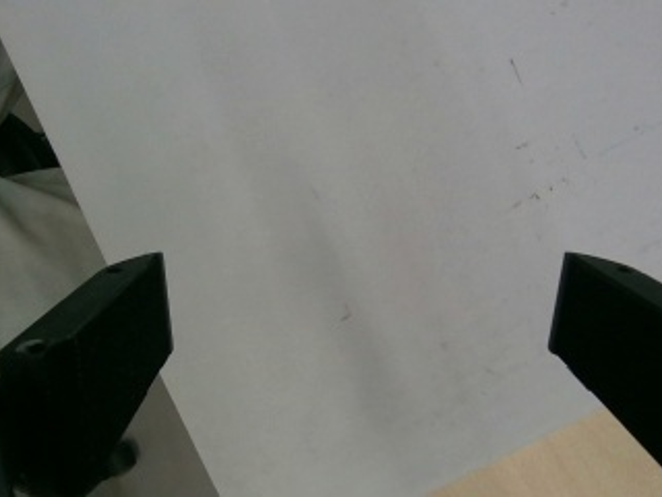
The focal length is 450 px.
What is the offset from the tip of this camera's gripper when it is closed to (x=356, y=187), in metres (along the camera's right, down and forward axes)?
(0.007, -0.038, 0.124)

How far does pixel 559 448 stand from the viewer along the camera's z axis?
243 millimetres

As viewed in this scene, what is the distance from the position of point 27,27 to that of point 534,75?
268 mm

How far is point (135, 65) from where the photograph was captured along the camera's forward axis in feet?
0.757

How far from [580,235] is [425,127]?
0.101 metres

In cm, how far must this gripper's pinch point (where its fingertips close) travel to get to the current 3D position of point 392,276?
12.8

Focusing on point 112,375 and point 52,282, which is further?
point 52,282

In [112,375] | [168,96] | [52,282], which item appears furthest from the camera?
[52,282]

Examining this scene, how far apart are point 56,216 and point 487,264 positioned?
1.083ft

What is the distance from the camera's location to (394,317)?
23.8 centimetres

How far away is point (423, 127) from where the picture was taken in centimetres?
23.8

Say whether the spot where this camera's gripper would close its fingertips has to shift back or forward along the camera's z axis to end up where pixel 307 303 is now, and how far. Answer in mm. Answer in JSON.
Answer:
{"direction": "forward", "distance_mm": 123}

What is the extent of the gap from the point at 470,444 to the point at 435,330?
6.4 centimetres

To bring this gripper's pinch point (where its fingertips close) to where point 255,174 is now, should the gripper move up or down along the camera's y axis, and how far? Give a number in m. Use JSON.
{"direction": "up", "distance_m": 0.045}

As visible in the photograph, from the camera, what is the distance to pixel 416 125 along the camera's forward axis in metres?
0.238

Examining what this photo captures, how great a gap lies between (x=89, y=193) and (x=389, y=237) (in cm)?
15.8

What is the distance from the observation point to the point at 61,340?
0.203ft

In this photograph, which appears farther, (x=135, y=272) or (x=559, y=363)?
(x=559, y=363)

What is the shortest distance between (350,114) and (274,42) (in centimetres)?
5.5

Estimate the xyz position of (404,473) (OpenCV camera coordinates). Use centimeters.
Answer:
(3.9, 11.9, 23.9)

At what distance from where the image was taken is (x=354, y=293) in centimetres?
23.7

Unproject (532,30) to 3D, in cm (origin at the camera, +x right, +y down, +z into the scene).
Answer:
(10.7, -11.6, 24.1)

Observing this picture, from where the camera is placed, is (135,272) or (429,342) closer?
(135,272)

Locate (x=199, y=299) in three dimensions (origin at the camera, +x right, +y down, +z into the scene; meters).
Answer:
(-0.069, 0.026, 0.233)

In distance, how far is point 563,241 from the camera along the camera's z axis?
24.2 centimetres

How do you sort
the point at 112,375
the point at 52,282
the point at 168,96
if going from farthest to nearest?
1. the point at 52,282
2. the point at 168,96
3. the point at 112,375

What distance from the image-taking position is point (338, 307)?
0.237 metres
